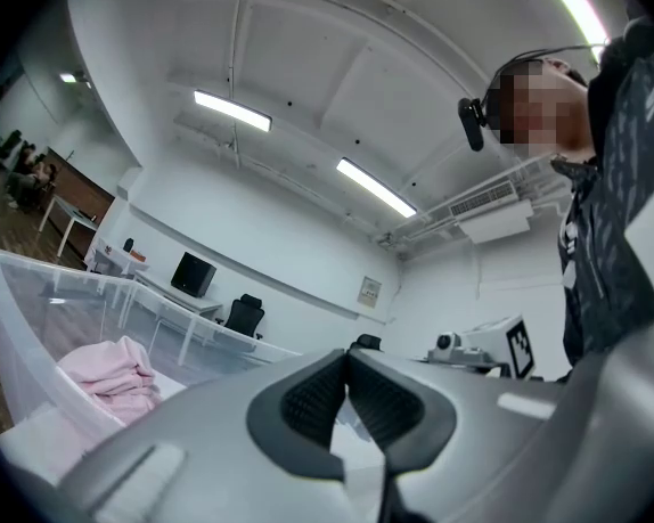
Q: What distance separates the surface at (x=389, y=168) from the camera?
[A] 9.14m [B] 2.24m [C] 1.11m [D] 4.52m
A: [B]
Q: Distance of the surface at (x=305, y=217) from the lens?
[A] 4.66m [B] 3.14m [C] 2.12m
A: [B]
Q: Which one is deeper in the image, the surface at (x=346, y=211) or the surface at (x=483, y=228)?
[A] the surface at (x=346, y=211) [B] the surface at (x=483, y=228)
A: [A]
Q: The surface at (x=352, y=130) farther than the surface at (x=474, y=199) by?
[A] 0.35m [B] 0.17m [C] 0.08m [D] 0.04m
A: [A]
